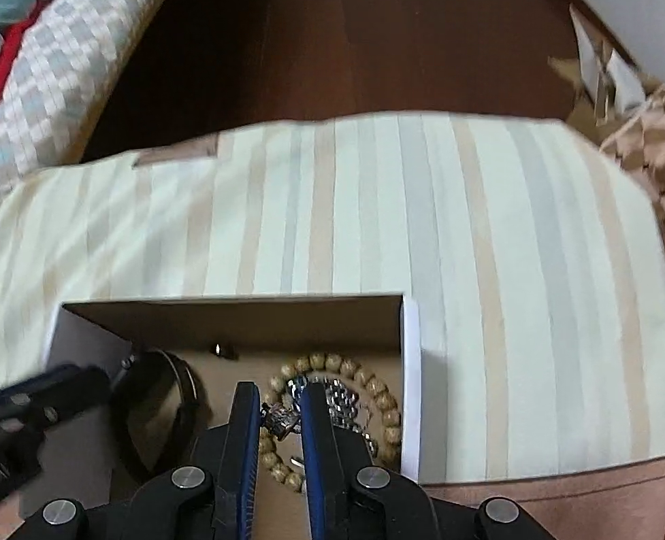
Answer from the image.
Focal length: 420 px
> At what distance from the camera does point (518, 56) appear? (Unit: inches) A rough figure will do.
36 in
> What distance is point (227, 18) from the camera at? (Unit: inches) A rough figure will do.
48 in
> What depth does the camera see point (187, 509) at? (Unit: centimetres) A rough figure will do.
6 cm
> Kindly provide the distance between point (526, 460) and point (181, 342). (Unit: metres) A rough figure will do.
0.19 m
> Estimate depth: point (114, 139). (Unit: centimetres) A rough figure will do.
104 cm
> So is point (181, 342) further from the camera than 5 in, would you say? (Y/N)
Y
